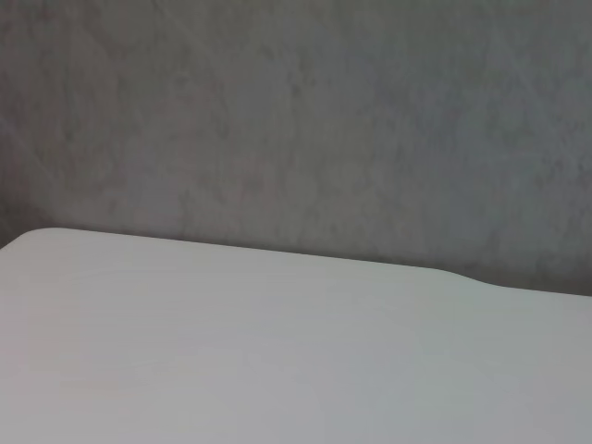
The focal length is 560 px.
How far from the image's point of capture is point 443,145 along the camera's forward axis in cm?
48.8

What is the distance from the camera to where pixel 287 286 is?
0.450 m

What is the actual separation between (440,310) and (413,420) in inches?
5.60

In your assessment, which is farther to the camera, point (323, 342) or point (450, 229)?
point (450, 229)

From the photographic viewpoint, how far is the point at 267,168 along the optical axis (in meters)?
0.509

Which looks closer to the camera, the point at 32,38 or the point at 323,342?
the point at 323,342

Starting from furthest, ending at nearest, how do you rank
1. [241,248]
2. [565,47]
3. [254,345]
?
[241,248]
[565,47]
[254,345]

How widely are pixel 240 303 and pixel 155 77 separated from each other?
21.6 cm

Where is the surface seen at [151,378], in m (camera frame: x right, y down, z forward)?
(-0.078, 0.087, 0.320)

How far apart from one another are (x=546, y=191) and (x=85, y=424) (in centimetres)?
40.7

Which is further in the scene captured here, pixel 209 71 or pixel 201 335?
pixel 209 71

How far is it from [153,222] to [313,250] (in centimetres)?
15.5

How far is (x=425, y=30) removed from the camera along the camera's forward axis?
45.8 centimetres

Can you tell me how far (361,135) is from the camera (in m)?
0.491

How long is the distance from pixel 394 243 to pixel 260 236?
126 mm

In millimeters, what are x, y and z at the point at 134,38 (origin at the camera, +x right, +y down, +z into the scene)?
(-131, -158, 480)

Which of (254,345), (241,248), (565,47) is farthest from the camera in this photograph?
(241,248)

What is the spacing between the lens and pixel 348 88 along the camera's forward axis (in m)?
0.479

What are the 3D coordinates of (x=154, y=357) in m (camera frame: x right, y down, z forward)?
(-0.081, 0.080, 0.340)

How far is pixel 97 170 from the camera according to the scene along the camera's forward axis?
0.522 meters

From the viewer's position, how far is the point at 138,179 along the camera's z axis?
1.714 ft

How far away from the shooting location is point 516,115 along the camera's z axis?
47.5 cm

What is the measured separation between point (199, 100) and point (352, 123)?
13.5 cm
